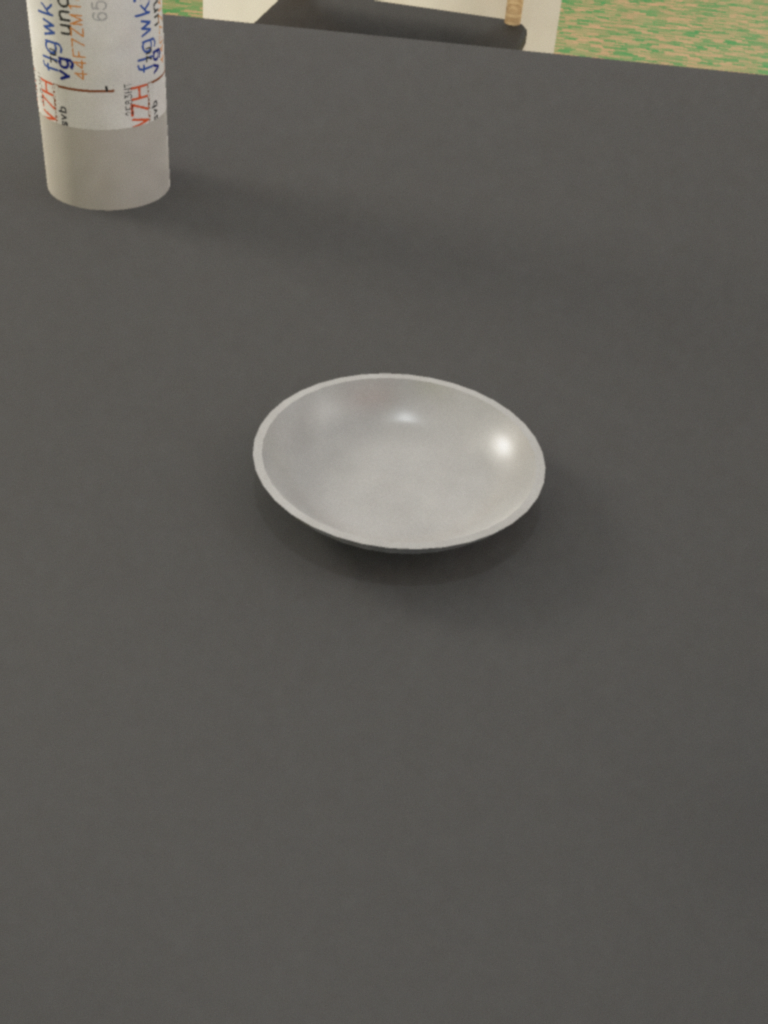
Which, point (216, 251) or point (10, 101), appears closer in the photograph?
point (216, 251)

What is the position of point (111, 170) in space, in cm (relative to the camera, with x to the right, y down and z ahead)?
(-12.9, -16.1, 58.2)

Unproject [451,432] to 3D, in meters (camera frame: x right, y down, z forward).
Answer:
(0.025, -0.029, 0.457)

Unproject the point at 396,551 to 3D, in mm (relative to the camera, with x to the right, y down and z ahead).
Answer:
(4, 13, 391)

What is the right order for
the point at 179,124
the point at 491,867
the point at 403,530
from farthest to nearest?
1. the point at 179,124
2. the point at 403,530
3. the point at 491,867

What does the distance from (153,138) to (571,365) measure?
0.23 meters

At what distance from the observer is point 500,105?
2.412 ft

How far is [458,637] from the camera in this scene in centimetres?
38.4

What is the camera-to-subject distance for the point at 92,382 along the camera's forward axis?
48.0 cm

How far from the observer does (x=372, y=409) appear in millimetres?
461

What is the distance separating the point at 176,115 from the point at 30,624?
40.6cm

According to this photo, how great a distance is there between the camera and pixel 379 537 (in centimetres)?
41.2

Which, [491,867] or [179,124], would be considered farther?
[179,124]

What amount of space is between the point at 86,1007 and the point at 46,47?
427 millimetres

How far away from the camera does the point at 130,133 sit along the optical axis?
57.5cm

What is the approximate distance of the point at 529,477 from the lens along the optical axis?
0.42 meters

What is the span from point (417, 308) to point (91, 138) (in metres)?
0.17

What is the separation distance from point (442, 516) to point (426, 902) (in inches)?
5.88

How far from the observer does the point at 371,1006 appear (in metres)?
0.29

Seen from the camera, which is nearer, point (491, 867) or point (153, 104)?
point (491, 867)

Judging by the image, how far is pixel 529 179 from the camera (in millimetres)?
655

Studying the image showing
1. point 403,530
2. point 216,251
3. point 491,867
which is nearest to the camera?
point 491,867

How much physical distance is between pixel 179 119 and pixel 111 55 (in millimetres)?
138
